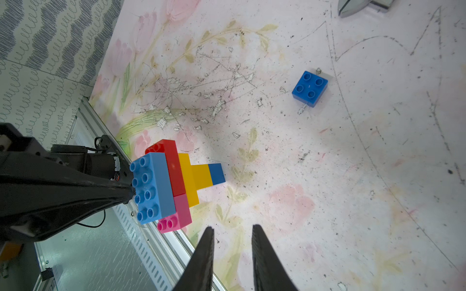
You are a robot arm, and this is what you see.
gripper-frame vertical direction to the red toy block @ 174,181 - Down
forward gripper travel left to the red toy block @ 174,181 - 86 mm
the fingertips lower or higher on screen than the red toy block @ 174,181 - Lower
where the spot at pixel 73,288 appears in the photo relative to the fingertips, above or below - Below
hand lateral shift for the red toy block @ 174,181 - Left 66 mm
